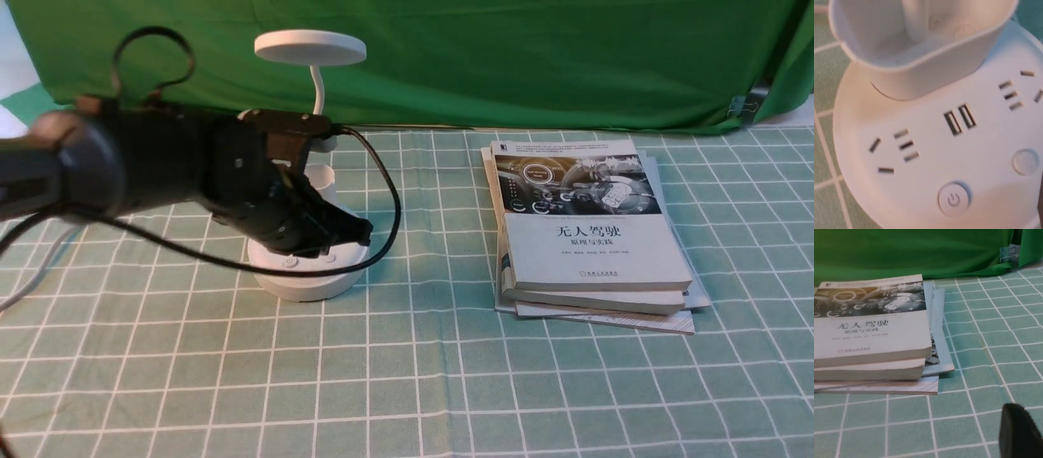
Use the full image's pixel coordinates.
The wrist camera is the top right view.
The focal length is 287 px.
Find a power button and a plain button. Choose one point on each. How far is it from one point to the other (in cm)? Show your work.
Power button: at (953, 199), depth ≈ 14.6 cm
Plain button: at (1026, 162), depth ≈ 15.3 cm
Offset in the image plane ≈ 4.2 cm
Depth offset = 15.3 - 14.6 = 0.7 cm
Straight-line distance = sqrt(offset in the image plane^2 + depth offset^2) = sqrt(4.2^2 + 0.7^2) = 4.3 cm
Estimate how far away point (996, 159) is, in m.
0.15
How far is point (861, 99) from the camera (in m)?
0.15
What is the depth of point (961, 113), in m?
0.15
